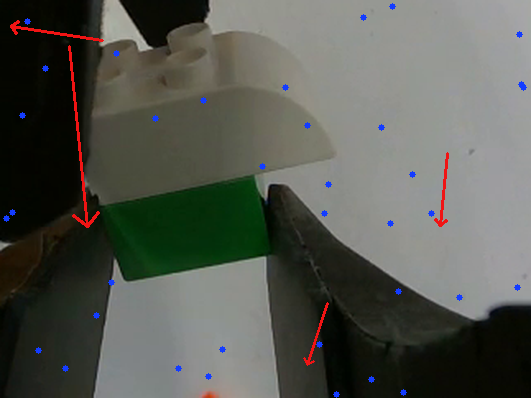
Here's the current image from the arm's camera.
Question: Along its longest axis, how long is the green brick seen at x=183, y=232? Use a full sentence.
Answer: End to end, the green brick seen at x=183, y=232 spans about 3.1 cm.

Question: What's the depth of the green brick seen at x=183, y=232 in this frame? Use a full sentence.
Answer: The distance from the camera to the green brick seen at x=183, y=232 is 13.1 cm.

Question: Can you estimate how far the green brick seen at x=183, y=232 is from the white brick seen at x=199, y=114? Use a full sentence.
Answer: Going straight from the white brick seen at x=199, y=114 to the green brick seen at x=183, y=232 covers 2.8 cm.

